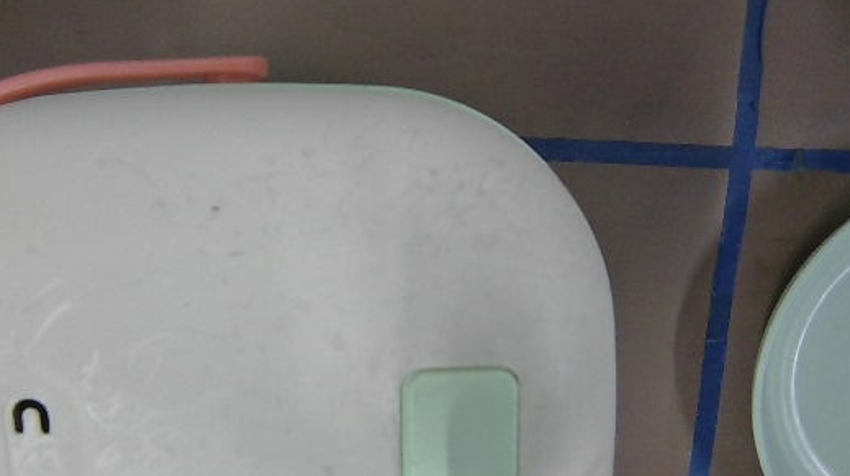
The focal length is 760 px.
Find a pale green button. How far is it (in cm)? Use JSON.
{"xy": [457, 411], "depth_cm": 16.6}
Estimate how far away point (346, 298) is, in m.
0.162
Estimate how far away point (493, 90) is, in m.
0.334
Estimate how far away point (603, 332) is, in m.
0.174
